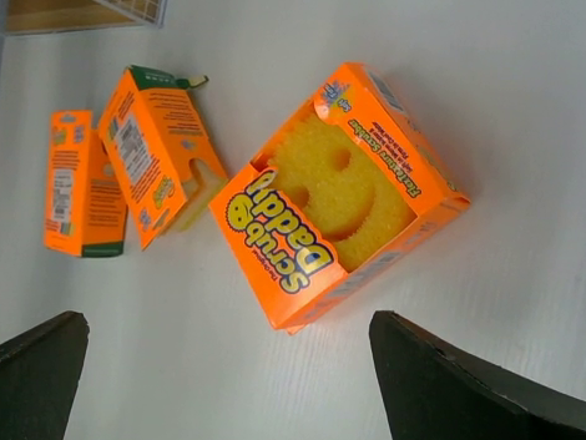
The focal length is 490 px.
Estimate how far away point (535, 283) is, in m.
0.252
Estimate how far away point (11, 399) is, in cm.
10.0
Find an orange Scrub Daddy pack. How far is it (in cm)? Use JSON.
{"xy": [347, 187], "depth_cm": 28.3}
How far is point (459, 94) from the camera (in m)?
0.278
